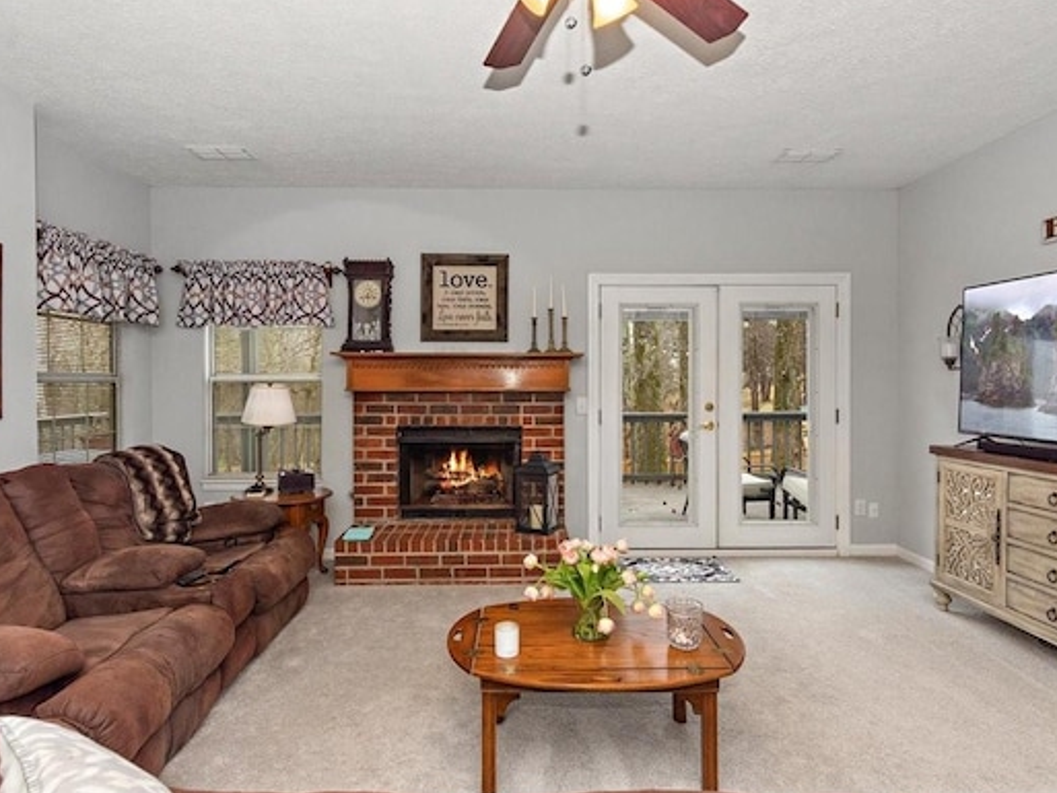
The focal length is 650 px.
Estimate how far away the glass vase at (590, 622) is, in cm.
230.7
